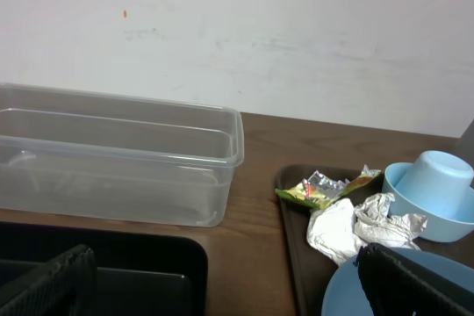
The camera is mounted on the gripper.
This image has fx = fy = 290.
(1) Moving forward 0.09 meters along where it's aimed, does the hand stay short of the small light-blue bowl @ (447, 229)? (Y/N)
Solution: Y
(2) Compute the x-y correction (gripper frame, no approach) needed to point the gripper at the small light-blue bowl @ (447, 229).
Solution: Move 25.2 centimeters right and 14.1 centimeters down.
